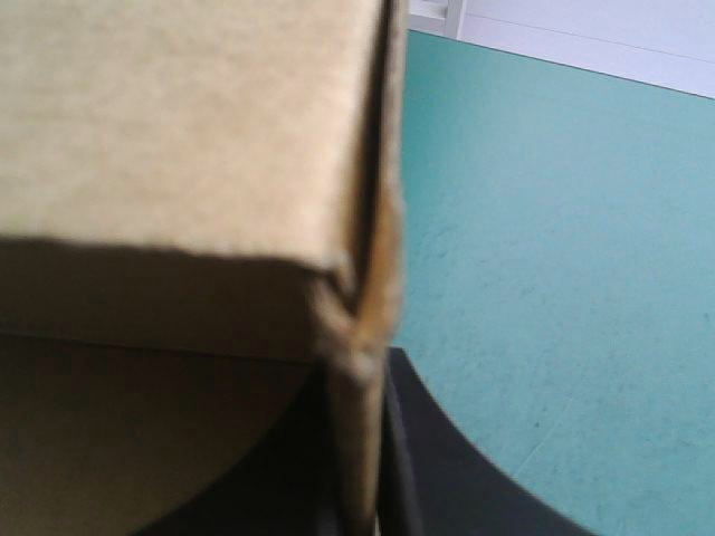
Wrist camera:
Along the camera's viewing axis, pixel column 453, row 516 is 6.3 cm out.
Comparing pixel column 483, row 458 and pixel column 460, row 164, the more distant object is pixel column 460, row 164.
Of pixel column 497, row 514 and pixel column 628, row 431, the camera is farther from pixel column 628, row 431.
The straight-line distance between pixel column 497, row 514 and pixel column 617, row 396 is 23.8 cm.
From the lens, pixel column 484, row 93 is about 42.7 cm away.
